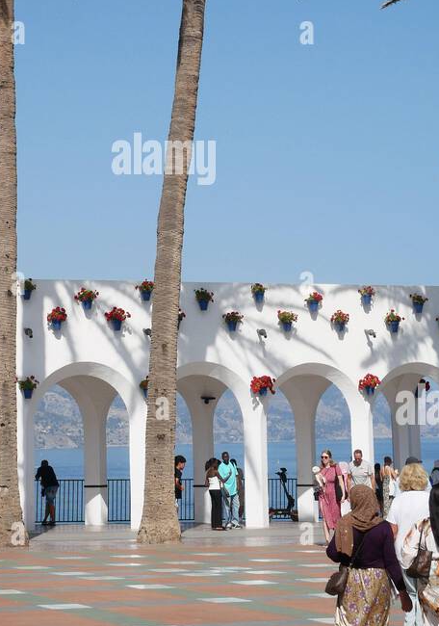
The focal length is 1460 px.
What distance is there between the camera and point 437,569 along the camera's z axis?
11.7 m

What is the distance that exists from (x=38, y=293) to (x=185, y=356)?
3855 millimetres

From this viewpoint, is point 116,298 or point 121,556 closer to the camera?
point 121,556

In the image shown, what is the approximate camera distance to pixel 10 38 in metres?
27.7

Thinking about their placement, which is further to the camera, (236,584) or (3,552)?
(3,552)

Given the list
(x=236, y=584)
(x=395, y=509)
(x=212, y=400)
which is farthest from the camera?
(x=212, y=400)

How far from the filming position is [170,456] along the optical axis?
2902 cm

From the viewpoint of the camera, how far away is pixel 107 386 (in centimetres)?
3816

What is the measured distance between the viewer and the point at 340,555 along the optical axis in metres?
11.9

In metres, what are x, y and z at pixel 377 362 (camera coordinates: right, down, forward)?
(3.83, 1.19, 35.86)

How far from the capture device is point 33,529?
3502cm

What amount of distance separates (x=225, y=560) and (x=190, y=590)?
5.10m

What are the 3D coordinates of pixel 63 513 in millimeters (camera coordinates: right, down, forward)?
(-4903, 6266, 46252)

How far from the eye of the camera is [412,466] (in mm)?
13299

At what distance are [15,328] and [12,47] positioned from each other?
17.7ft

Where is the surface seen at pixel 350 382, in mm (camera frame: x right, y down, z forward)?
(3141, 1659, 35428)

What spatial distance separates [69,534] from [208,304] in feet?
19.7

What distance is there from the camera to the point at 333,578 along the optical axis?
11.8m

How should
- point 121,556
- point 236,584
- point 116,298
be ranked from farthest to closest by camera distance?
1. point 116,298
2. point 121,556
3. point 236,584

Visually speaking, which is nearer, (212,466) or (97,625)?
(97,625)

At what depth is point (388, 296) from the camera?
118 ft

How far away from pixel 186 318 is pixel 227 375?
170 cm

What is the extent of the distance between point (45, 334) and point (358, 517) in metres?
20.6
